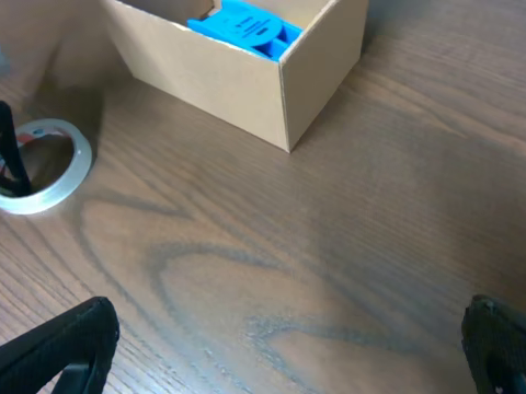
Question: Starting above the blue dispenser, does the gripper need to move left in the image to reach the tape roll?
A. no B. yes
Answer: B.

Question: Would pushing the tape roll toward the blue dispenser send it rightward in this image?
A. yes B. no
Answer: A.

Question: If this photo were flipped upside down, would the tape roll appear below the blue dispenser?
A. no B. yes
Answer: A.

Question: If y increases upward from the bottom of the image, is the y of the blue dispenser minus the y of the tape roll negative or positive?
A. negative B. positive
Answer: B.

